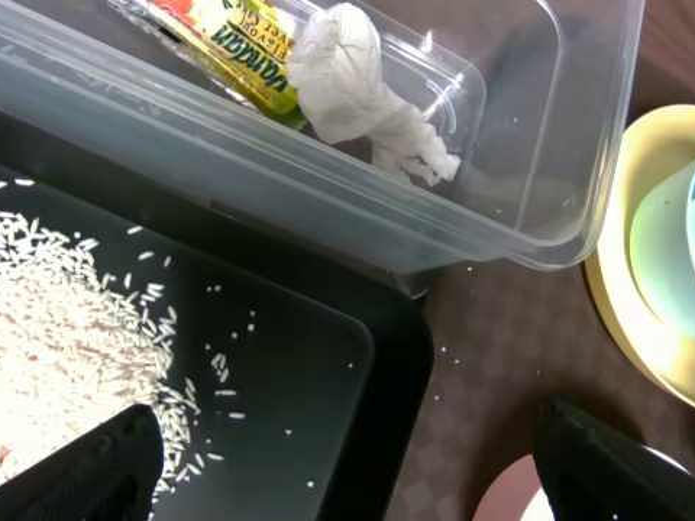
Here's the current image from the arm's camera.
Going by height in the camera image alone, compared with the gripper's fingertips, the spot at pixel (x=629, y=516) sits lower.
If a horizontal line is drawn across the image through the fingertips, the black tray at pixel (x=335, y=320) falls above it.
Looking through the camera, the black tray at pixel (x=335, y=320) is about 21.5 centimetres away.
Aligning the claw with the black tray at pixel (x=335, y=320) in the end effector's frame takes 0.3 centimetres left and 4.7 centimetres down.
